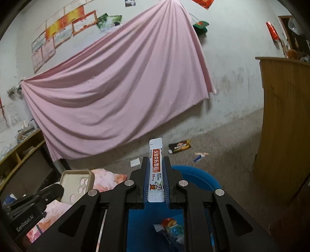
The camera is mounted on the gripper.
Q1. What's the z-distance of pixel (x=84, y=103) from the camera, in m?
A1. approximately 0.925 m

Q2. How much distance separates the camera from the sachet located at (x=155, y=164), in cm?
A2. approximately 11.7 cm

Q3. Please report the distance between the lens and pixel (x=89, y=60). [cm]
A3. approximately 78.7 cm

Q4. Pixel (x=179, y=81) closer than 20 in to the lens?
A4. no

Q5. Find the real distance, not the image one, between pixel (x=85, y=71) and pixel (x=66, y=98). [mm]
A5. approximately 311 mm

